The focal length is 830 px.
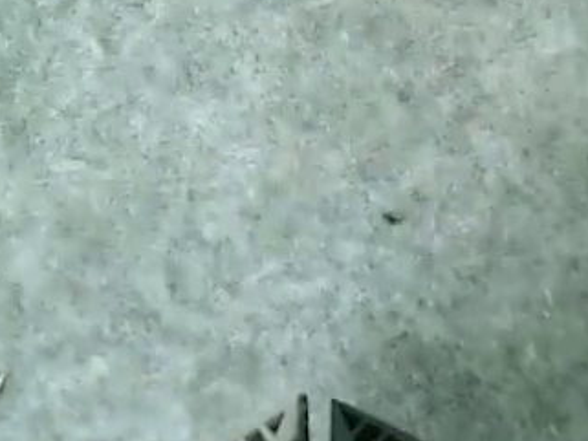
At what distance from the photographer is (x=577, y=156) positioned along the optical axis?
135 mm

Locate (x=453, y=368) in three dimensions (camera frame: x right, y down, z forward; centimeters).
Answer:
(2.6, 2.4, 13.3)

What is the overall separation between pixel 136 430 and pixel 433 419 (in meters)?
0.052

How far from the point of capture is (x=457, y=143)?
0.142 m

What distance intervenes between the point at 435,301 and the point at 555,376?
2.3 cm

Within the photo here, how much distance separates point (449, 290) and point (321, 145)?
3.5 cm

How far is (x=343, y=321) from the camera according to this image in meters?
0.141

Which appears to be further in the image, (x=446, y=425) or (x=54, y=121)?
(x=54, y=121)

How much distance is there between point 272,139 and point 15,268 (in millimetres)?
54

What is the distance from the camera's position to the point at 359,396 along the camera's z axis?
0.137 metres

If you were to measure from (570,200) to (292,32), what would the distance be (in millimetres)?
60

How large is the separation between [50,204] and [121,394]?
0.039 m

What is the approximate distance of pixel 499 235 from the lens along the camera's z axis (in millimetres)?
136

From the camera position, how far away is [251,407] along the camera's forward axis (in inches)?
5.59

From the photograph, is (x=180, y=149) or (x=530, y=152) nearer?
(x=530, y=152)

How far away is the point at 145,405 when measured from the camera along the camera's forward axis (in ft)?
0.485

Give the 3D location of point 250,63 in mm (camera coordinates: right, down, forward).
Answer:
(-8, -29, 157)

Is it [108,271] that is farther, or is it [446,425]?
[108,271]

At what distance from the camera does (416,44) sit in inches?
5.83

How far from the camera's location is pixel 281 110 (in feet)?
0.503

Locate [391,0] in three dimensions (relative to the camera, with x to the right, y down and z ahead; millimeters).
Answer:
(18, -39, 152)
